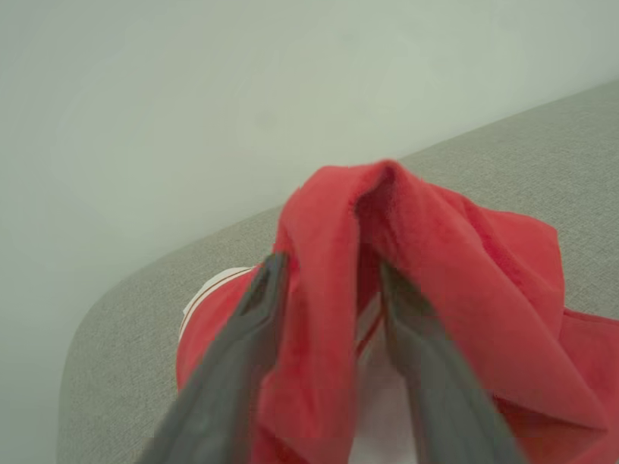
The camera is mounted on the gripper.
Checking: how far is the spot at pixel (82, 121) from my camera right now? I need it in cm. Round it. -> 34cm
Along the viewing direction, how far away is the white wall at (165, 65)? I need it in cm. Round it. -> 34cm
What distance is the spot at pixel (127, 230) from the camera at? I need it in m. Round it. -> 0.40m
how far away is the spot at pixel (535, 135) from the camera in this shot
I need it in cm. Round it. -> 33cm
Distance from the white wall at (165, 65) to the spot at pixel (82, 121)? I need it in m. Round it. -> 0.09m
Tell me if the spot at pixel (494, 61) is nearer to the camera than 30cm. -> no
